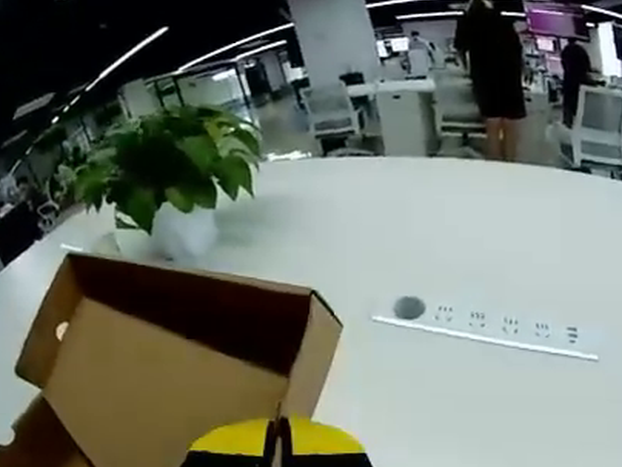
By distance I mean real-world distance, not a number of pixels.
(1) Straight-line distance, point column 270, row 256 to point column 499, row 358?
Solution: Somewhere around 397 millimeters.
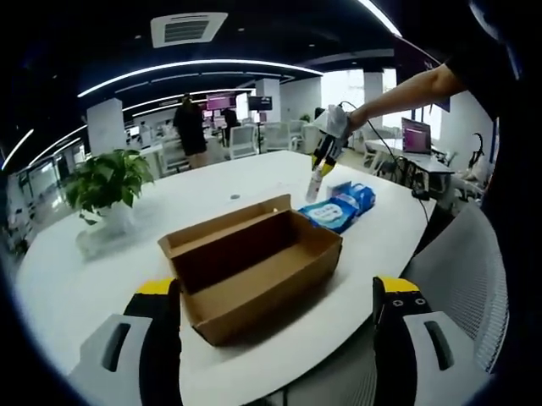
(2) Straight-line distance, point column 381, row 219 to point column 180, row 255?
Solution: Somewhere around 569 millimeters.
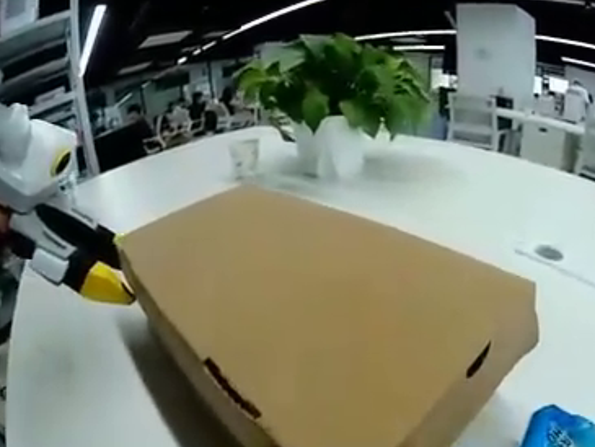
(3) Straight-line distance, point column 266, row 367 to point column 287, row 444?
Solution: Somewhere around 35 millimeters.
